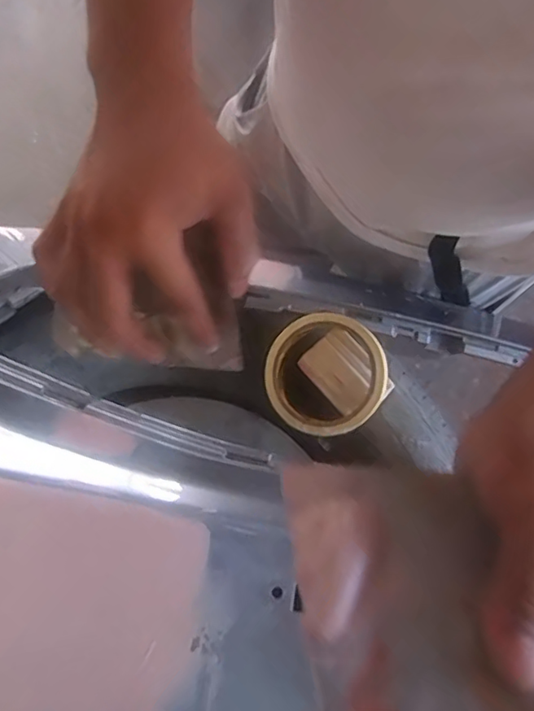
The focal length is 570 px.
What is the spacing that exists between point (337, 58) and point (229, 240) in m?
0.12

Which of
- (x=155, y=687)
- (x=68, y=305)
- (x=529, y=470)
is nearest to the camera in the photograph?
(x=529, y=470)

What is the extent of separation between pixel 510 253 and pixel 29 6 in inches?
66.27

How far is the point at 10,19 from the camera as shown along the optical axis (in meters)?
1.59

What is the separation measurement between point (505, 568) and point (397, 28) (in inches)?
10.22

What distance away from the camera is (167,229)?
287 millimetres

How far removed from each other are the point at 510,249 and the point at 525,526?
0.33 m

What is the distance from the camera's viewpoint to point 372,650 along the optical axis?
20.1cm

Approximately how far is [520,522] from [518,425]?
0.144 ft

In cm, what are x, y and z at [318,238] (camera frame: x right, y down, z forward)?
(5.2, -11.9, 57.4)

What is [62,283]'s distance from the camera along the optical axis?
317 mm

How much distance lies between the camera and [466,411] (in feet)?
4.32

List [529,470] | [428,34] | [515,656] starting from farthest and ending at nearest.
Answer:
[428,34] > [529,470] > [515,656]

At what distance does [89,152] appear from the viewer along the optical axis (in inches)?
11.75

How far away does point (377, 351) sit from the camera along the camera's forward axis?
443 millimetres

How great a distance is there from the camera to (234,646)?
0.37 meters

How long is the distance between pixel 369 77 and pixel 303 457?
3.443 ft

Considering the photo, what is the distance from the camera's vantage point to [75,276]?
1.013 ft

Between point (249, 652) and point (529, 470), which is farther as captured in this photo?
point (249, 652)

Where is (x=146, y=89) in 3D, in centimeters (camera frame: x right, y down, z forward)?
(-5.9, -13.1, 27.8)

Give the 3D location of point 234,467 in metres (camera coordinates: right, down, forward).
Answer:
(-0.023, 0.082, 0.412)

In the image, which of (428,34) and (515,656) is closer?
(515,656)

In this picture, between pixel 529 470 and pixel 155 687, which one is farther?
pixel 155 687
